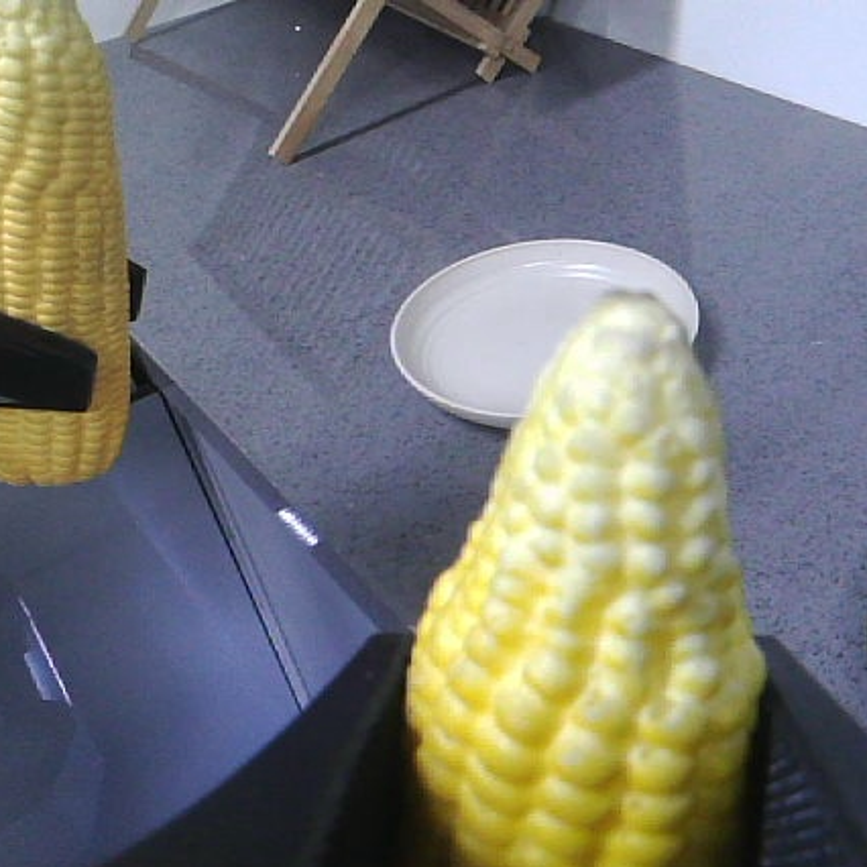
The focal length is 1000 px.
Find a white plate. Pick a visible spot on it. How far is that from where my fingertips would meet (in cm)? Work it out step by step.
Where the fingertips would meet: pixel (584, 707), depth ≈ 12.0 cm
White plate: pixel (477, 334), depth ≈ 70.5 cm
Ahead = object depth - fingertip depth = 70.5 - 12.0 = 58.5 cm
Right of the fingertips ≈ -7.5 cm
Down from the fingertips ≈ -11.6 cm
Distance = √(ahead² + right² + down²) = √(58.5² + (-7.5)² + (-11.6)²) = 60.1 cm
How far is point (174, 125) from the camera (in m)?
1.006
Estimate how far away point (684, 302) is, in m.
0.695
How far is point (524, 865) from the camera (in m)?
0.086
